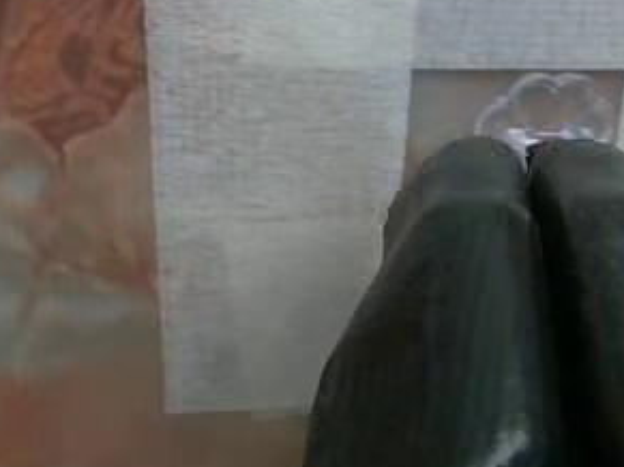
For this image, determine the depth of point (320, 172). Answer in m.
0.119 m

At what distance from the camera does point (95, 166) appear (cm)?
11.4 cm

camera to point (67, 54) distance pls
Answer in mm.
107 mm

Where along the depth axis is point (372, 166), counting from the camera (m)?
0.120 m

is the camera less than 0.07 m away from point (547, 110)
nope

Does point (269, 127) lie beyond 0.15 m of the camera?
nope

